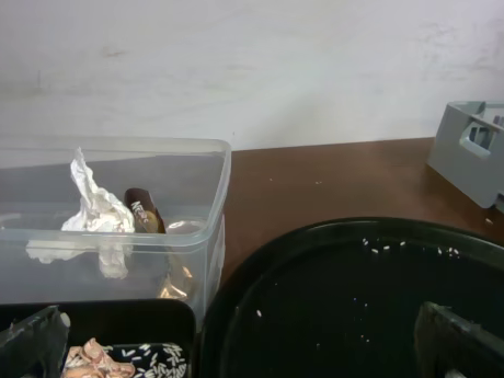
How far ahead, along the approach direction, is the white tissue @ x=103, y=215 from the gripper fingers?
about 9.3 in

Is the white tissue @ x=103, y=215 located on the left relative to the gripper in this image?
yes

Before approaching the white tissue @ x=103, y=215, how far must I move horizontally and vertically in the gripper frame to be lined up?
5.5 in to the left, then 3.8 in down

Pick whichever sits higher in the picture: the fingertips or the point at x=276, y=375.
the fingertips

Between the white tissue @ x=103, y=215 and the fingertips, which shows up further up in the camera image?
the white tissue @ x=103, y=215

